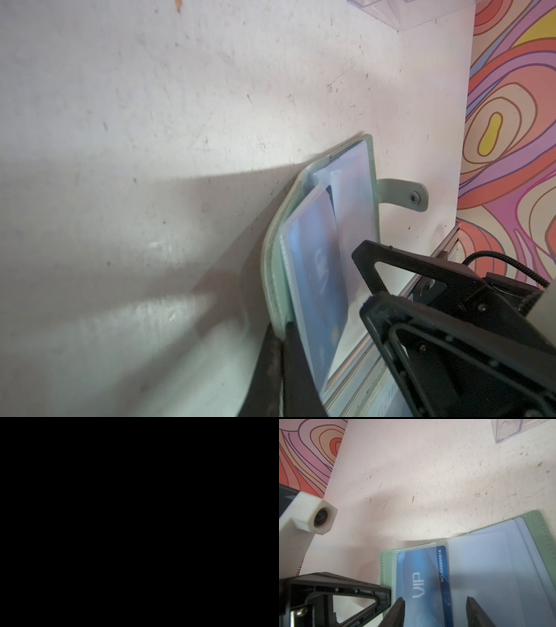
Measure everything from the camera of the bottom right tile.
How far forward along the tool axis does the card holder near (538, 528) sit relative to the gripper's fingertips?
A) 7.1 cm
B) 11.4 cm
C) 2.7 cm
D) 4.4 cm
C
how far left right up down to get on the card holder near (538, 528)
A) left by 8.4 cm and up by 4.5 cm
B) right by 8.4 cm and down by 4.5 cm
C) left by 8.4 cm and down by 4.5 cm
D) right by 8.4 cm and up by 4.5 cm
D
